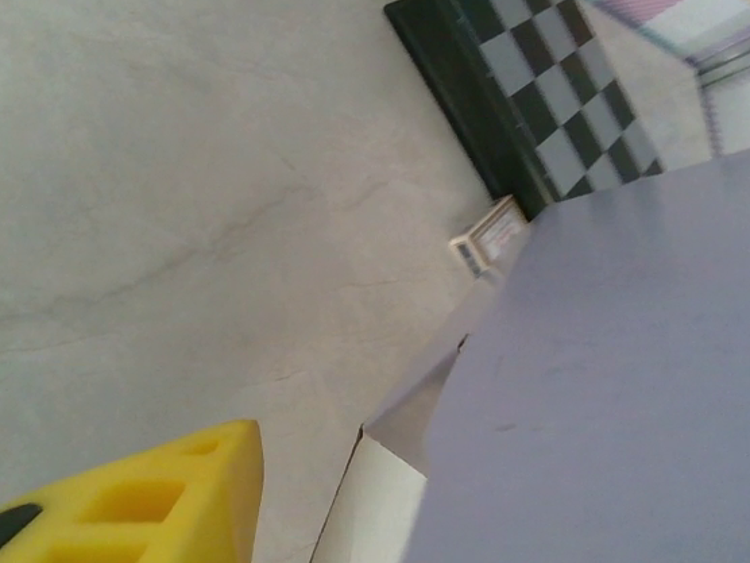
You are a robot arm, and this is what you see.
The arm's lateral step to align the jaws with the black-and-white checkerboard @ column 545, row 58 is 14.1 centimeters right.
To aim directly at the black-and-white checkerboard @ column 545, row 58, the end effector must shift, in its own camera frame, up.
